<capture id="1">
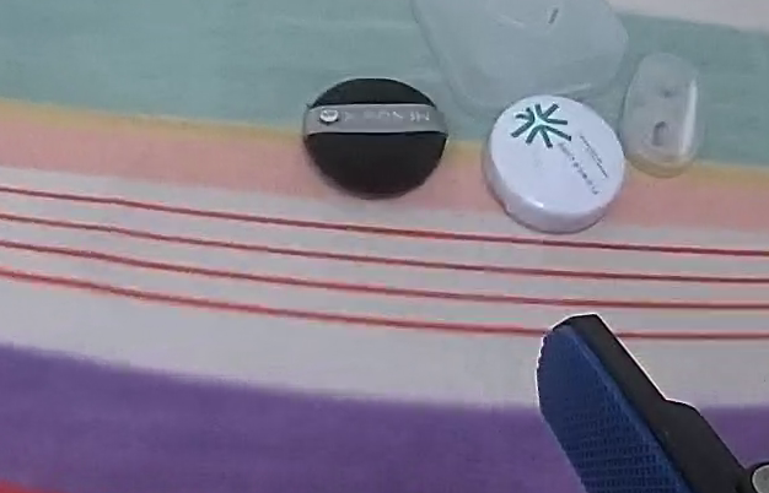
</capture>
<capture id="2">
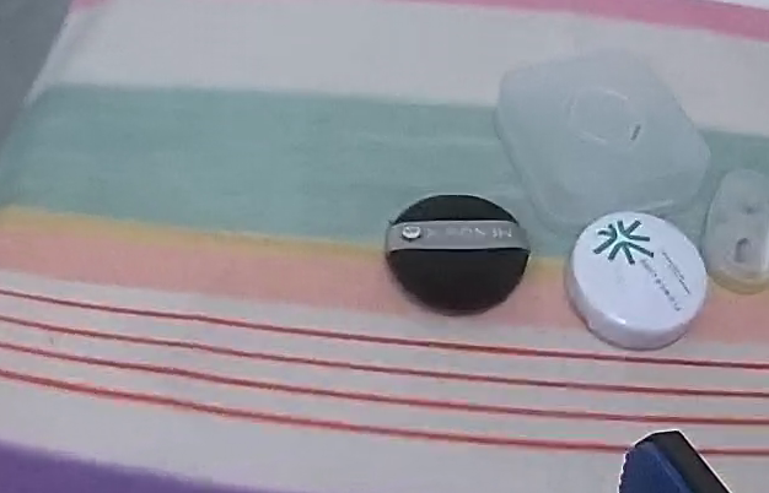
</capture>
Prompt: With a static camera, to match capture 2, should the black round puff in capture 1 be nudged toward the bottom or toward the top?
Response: toward the bottom

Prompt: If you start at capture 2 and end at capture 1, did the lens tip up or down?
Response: down

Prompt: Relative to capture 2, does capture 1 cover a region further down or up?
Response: down

